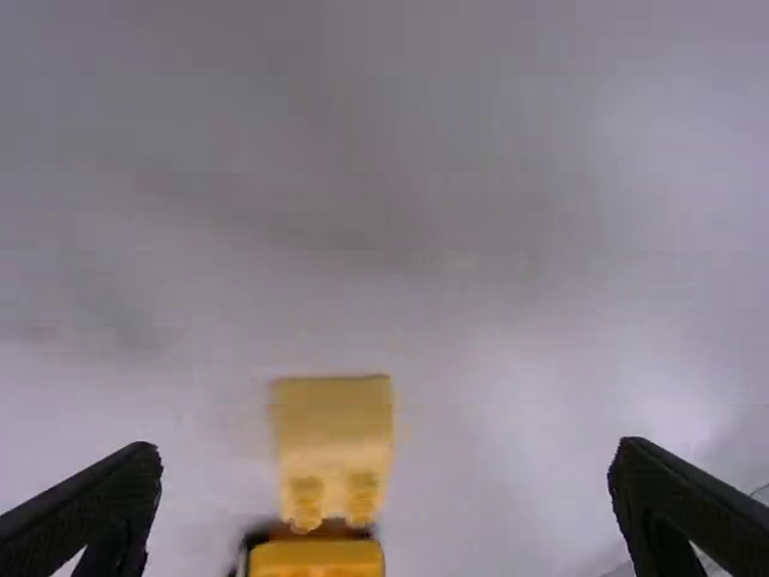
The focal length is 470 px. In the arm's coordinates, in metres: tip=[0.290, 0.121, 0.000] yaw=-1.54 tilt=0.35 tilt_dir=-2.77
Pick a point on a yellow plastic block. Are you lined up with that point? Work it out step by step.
Yellow plastic block: pixel (332, 421)
Where the gripper would land: (369, 316)
Gap right in the image ≈ -0.013 m
Gap up in the image ≈ -0.029 m
Image right, in the arm's axes = (cos(yaw), sin(yaw)) = (cos(-1.54), sin(-1.54)) = (0.031, -1.000)
Image up, in the arm's axes = (-sin(yaw), cos(yaw)) = (1.000, 0.031)
Move = gap right × image right + gap up × image up = -0.013 × (0.031, -1.000) + (-0.029) × (1.000, 0.031) = (-0.029, 0.012) m
New position = tip + move = (0.290, 0.121) + (-0.029, 0.012) = (0.261, 0.133) m
Length of the move = √((-0.029)² + 0.012²) = 0.031 m
Lined up (within 0.02 m)? 0.031 ≥ 0.02, so no
